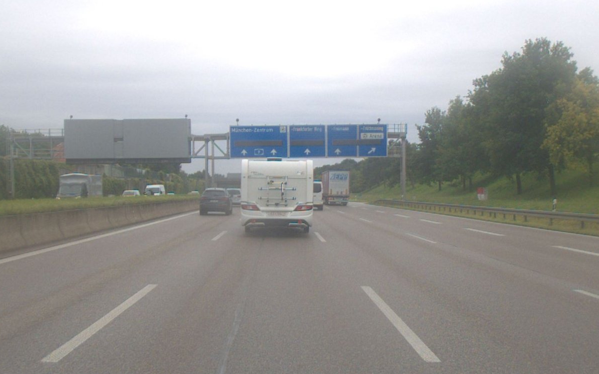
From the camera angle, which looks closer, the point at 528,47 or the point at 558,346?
the point at 558,346

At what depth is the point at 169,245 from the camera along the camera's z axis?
890 inches

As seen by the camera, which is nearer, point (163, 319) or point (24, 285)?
point (163, 319)

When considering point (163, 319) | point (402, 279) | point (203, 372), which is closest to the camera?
point (203, 372)

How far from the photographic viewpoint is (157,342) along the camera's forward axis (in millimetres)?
8153

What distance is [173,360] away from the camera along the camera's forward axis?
739cm

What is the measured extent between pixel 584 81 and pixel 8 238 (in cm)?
6107

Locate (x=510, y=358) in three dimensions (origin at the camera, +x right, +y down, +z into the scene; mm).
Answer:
(1985, 1539, 7598)

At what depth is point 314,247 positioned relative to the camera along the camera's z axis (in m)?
22.5

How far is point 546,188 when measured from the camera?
76.5 metres

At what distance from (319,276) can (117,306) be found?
5008mm

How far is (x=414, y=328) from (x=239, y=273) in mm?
6405

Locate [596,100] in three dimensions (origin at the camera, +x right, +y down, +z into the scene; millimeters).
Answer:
(24397, -6751, 66312)

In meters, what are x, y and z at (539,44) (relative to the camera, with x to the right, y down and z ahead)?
(21.40, -12.08, 71.87)

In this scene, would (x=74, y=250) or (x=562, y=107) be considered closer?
(x=74, y=250)

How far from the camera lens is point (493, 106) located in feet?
246

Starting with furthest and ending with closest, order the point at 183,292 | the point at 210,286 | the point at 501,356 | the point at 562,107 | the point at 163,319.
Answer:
the point at 562,107 > the point at 210,286 > the point at 183,292 > the point at 163,319 > the point at 501,356

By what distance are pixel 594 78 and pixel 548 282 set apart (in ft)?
211

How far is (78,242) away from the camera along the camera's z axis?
916 inches

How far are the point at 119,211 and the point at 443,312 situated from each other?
2434cm

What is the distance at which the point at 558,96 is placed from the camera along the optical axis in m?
67.7

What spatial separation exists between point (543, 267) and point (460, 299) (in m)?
6.21

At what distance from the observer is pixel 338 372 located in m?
6.93
